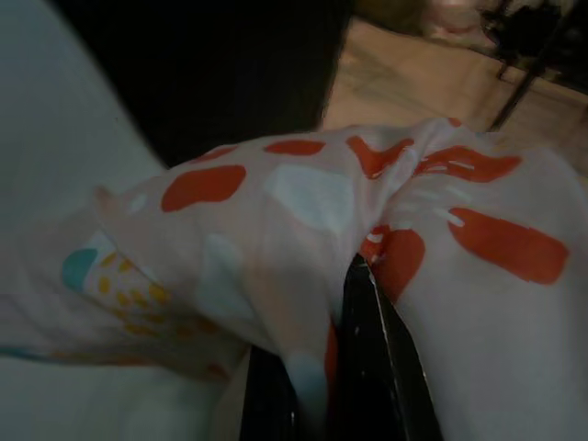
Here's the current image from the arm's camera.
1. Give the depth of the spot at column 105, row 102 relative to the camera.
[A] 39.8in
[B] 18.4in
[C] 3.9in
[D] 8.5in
[B] 18.4in
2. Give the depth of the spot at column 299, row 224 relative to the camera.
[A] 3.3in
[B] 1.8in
[A] 3.3in
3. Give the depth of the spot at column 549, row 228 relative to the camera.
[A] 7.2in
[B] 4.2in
[B] 4.2in
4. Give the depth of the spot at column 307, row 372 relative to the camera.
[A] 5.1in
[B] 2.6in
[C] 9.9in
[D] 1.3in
[B] 2.6in
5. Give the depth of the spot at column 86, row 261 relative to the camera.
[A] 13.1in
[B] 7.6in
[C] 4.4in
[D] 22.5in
[C] 4.4in
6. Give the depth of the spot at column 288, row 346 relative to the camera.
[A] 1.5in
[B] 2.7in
[B] 2.7in
